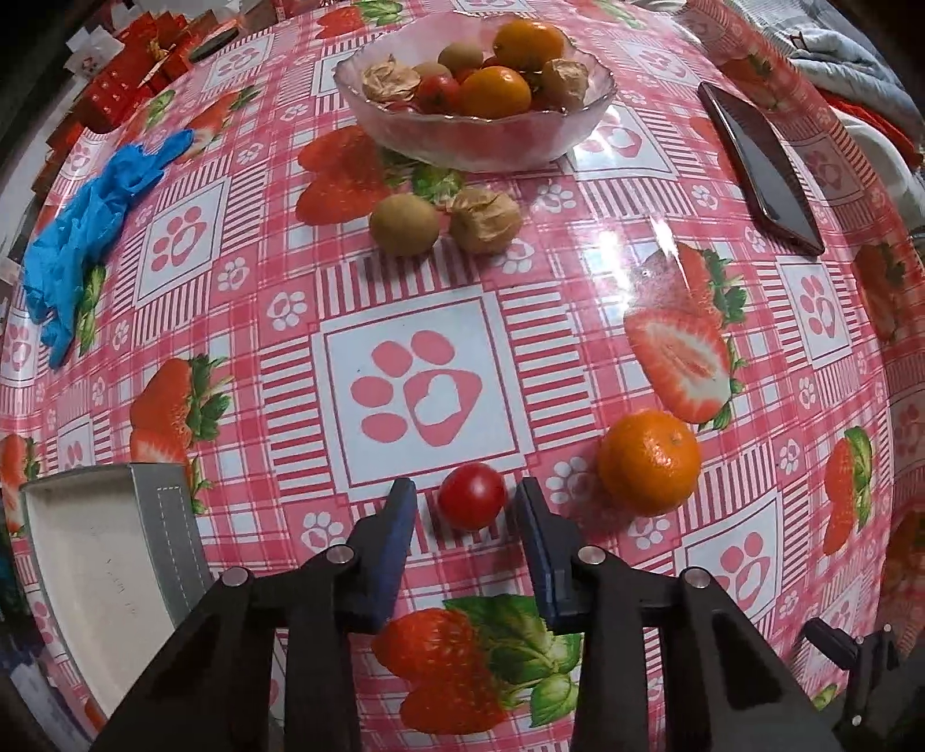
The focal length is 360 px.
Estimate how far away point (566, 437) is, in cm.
13.6
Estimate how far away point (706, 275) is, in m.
0.146
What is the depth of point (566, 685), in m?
0.119
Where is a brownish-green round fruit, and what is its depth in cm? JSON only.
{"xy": [405, 224], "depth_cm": 12.8}
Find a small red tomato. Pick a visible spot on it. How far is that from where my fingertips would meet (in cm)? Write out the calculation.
Where the fingertips would meet: at (465, 487), depth ≈ 13.1 cm
Small red tomato: at (471, 496), depth ≈ 11.8 cm
Forward = object depth - fingertip depth = 11.8 - 13.1 = -1.3 cm
Right of the fingertips ≈ 0.2 cm
Down from the fingertips ≈ 0.0 cm
Straight-line distance = sqrt(forward^2 + right^2 + down^2) = sqrt((-1.3)^2 + 0.2^2 + 0.0^2) = 1.3 cm
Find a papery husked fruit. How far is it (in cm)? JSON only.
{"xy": [484, 221], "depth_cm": 12.8}
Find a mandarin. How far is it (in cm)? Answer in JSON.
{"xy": [648, 461], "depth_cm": 10.7}
